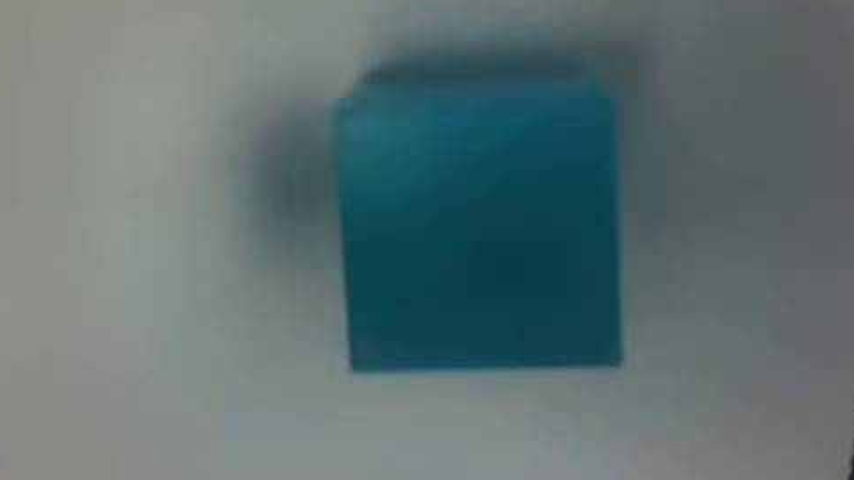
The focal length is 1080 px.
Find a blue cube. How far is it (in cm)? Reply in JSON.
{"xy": [478, 184], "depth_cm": 15.7}
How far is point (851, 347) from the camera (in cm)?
19.3
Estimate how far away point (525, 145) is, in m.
0.16
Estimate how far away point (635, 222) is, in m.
0.19
